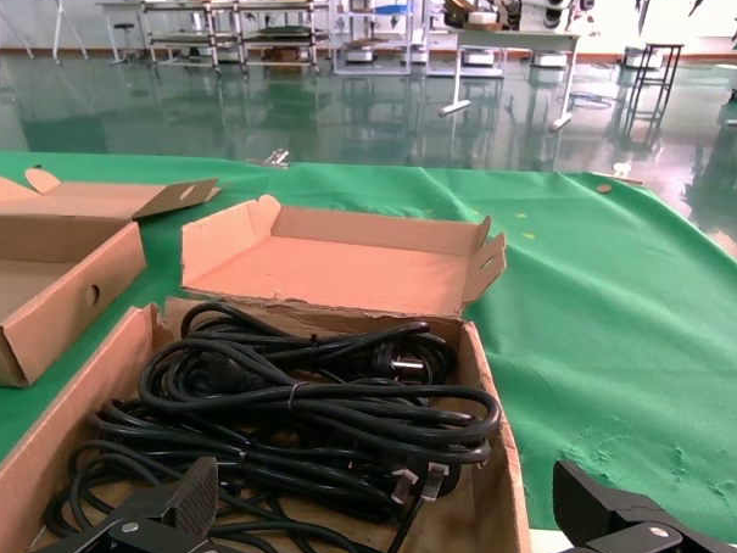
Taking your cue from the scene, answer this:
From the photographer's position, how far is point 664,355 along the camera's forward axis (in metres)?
0.367

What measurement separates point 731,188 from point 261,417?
2781mm

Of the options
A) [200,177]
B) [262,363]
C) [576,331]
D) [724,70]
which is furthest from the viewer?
[724,70]

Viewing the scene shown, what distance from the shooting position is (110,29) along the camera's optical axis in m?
4.851

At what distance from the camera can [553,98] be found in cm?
357.1

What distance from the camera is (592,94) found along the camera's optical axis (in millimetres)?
3630

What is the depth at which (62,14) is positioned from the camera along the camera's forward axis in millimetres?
4858

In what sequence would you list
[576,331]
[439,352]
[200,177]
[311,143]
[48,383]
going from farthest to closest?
[311,143] → [200,177] → [576,331] → [48,383] → [439,352]

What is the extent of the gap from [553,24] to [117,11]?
173.63 inches

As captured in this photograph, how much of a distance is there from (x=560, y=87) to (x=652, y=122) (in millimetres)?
881

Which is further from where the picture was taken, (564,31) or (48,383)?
(564,31)

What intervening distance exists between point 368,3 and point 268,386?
4756 millimetres

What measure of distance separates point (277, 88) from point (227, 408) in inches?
167.21

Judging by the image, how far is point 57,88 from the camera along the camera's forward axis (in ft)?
13.745

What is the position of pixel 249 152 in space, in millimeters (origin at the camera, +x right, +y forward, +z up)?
(-730, 2918, 757)

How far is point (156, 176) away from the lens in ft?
2.309

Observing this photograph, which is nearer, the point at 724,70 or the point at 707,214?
the point at 707,214

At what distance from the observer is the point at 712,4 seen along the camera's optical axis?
375.6 cm

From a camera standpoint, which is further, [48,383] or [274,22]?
[274,22]

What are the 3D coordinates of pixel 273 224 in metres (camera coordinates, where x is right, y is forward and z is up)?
(-0.108, 0.545, 0.059)

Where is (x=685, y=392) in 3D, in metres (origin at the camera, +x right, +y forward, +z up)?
(0.225, 0.334, -0.083)

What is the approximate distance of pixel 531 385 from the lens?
13.49 inches

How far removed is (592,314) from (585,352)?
53 mm
